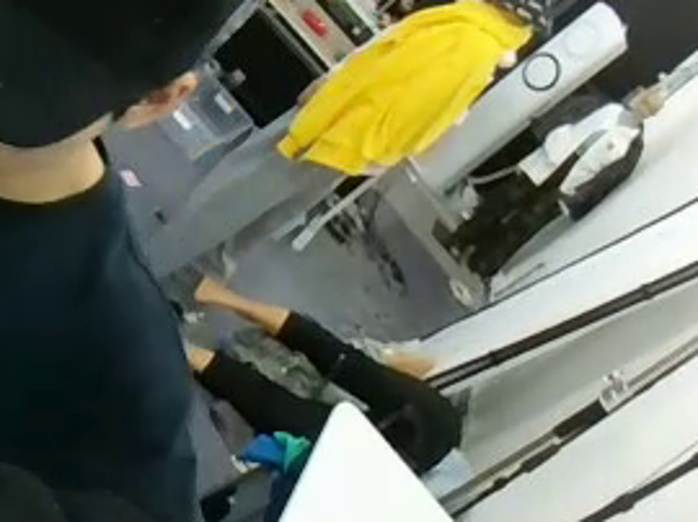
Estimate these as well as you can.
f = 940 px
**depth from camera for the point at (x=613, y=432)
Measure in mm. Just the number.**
3122

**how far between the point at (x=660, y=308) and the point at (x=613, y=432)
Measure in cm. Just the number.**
52.0

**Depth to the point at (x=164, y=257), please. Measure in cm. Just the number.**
296.1

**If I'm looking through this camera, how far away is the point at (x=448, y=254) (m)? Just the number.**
5.592

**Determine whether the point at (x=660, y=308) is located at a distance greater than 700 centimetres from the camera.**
nope

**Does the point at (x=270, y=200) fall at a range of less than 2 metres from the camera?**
nope

